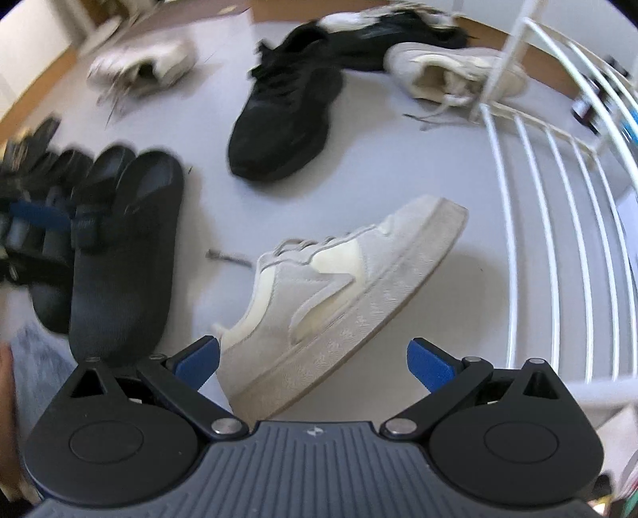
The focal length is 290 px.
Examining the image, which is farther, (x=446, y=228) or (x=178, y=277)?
(x=178, y=277)

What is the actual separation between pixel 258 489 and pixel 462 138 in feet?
1.543

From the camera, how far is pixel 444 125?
1.260 ft

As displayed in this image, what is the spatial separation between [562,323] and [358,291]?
291 mm

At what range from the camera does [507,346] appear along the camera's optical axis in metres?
0.266

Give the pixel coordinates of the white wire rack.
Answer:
[558,207]

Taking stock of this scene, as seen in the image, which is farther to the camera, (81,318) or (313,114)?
(313,114)

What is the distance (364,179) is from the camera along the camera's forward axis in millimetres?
345

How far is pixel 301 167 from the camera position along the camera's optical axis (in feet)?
1.127

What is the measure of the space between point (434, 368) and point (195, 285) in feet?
0.883

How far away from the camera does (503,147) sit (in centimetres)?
36.9

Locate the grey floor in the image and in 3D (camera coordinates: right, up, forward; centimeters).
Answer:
(207, 211), at (-13.0, 7.0, 33.7)

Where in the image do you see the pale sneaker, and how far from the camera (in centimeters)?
[339, 295], 20.1 centimeters

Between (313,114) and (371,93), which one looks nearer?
(313,114)

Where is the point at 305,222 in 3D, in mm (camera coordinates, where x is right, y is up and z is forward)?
(-12, 52, 326)

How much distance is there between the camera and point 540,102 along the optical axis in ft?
1.409

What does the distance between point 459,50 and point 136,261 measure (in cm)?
55.3

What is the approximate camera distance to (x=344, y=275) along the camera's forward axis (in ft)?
0.675

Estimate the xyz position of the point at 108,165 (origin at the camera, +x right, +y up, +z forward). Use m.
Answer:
(-0.312, 0.157, 0.345)

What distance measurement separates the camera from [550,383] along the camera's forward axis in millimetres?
61
